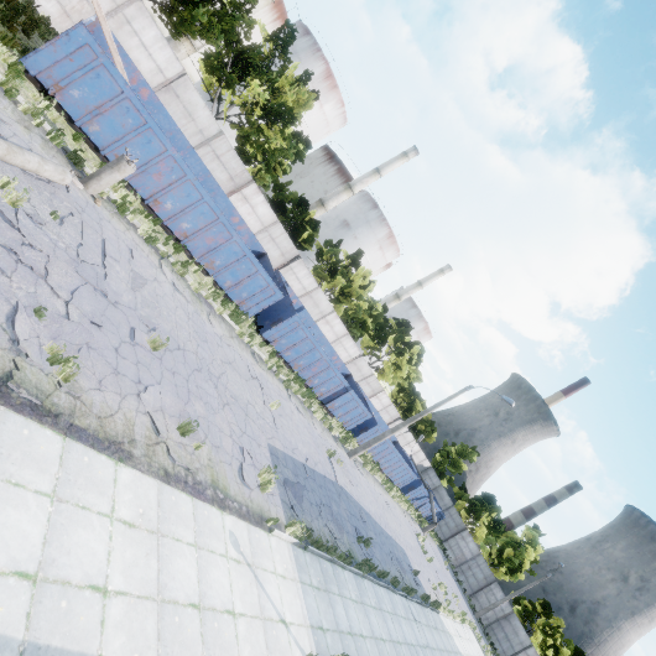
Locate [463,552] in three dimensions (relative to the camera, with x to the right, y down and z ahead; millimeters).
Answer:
(15767, 25974, 45732)

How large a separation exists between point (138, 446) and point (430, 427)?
49273mm

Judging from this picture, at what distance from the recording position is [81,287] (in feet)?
28.1

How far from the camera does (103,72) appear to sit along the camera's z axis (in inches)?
474

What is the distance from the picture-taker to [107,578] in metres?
5.56

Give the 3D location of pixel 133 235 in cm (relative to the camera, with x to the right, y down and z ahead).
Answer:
(-611, -291, 1265)

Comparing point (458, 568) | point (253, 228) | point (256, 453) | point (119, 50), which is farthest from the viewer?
point (458, 568)

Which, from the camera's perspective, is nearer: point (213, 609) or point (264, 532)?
point (213, 609)

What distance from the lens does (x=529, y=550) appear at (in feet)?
146

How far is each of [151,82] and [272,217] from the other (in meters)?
8.73

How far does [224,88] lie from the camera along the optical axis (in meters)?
22.5

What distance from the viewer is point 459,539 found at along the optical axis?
46720 millimetres

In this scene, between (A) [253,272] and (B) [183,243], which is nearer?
(B) [183,243]

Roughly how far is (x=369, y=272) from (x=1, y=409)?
2847 centimetres

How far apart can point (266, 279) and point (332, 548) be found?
1122 cm

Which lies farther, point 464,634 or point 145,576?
point 464,634

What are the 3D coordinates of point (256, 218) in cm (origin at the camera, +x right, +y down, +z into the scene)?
(-422, -658, 2376)

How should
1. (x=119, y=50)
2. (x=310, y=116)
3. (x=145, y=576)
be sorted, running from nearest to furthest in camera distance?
(x=145, y=576) → (x=119, y=50) → (x=310, y=116)

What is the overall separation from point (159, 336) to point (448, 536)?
48583 millimetres

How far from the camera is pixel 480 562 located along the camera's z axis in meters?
44.5

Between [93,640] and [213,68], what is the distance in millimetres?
24241

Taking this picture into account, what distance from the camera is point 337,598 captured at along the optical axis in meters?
12.1

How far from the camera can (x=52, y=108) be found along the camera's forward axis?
40.2 feet
